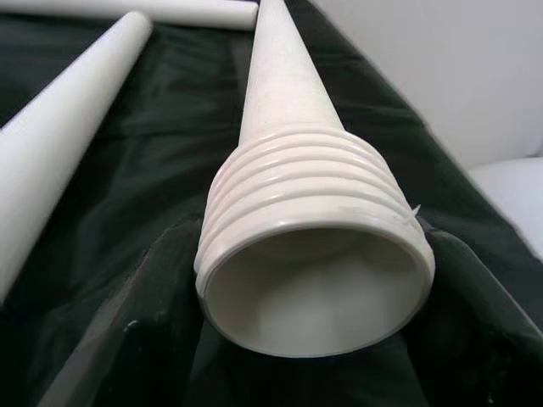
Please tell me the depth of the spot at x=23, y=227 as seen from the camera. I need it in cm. 11.8 centimeters.
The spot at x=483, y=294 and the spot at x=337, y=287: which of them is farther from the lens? The spot at x=337, y=287.
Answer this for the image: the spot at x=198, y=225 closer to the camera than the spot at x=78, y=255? Yes.
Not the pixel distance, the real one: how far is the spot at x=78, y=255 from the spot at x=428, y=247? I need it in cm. 12.4 centimeters.
